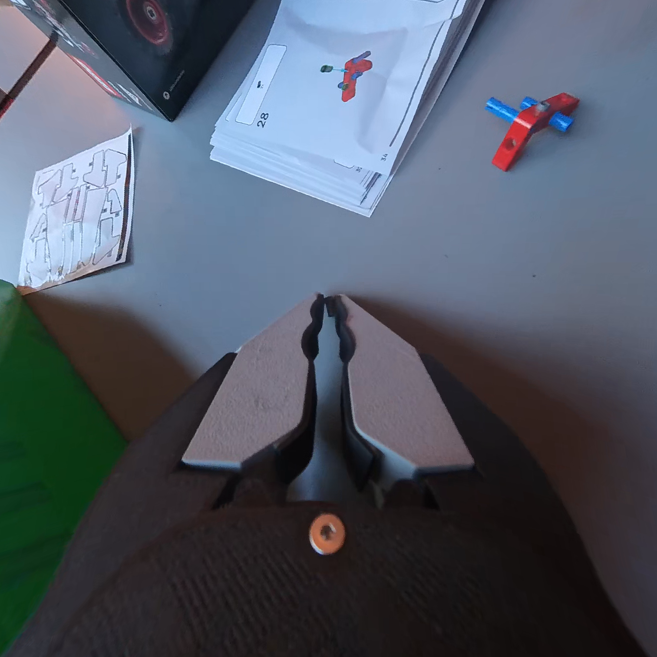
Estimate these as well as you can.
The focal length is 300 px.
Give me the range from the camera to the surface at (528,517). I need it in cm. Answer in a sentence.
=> The distance between the lens and the surface at (528,517) is 5.6 cm.
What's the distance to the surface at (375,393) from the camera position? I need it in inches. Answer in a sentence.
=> The range from the camera to the surface at (375,393) is 3.2 in.
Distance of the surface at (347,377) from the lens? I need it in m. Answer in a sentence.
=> From the viewpoint of this photo, the surface at (347,377) is 0.088 m away.
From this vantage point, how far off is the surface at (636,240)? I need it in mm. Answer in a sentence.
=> The estimated depth of the surface at (636,240) from the camera is 122 mm.
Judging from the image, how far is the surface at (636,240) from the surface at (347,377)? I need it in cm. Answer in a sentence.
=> The 3D distance between the surface at (636,240) and the surface at (347,377) comes to 13.6 cm.
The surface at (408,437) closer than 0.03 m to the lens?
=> no
